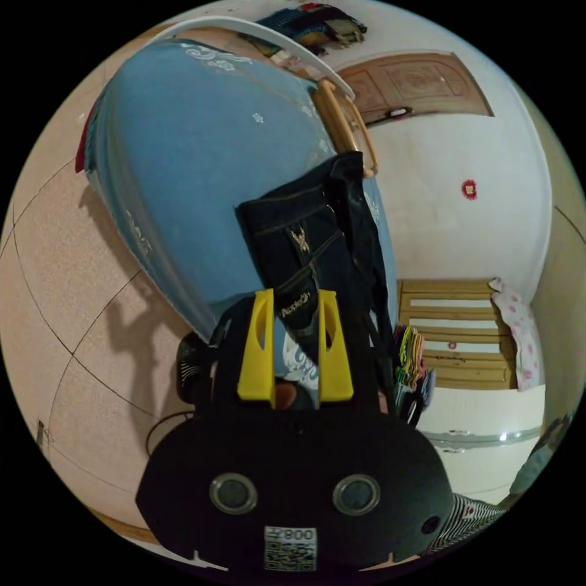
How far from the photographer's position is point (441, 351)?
190.8 centimetres

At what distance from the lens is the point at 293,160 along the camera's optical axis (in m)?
0.323

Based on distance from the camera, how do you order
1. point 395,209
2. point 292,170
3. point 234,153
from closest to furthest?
point 234,153 < point 292,170 < point 395,209

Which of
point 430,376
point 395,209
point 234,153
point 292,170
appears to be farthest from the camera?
point 395,209

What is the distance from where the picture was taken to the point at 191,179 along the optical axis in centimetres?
17.5

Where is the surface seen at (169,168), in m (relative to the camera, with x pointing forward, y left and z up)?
(0.152, 0.168, 0.174)

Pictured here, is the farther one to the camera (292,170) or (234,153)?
(292,170)

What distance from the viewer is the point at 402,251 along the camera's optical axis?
2888mm

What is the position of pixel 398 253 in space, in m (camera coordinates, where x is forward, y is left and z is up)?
(2.948, -2.037, 0.898)

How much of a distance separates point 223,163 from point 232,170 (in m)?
0.019

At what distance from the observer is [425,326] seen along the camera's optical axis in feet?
7.716

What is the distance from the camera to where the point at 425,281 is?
2948 mm

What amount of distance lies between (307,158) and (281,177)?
0.527 feet

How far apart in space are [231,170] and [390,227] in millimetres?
3290

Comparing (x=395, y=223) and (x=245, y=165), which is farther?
(x=395, y=223)

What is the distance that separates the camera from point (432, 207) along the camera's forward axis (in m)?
2.053

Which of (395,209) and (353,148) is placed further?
(395,209)

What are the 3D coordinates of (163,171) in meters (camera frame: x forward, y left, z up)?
(0.148, 0.174, 0.169)

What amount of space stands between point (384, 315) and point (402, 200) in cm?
261.8

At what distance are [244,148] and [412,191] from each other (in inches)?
122.00

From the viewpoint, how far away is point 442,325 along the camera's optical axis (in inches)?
85.38

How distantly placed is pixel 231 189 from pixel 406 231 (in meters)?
3.340

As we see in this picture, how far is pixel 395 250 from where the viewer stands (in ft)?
9.570
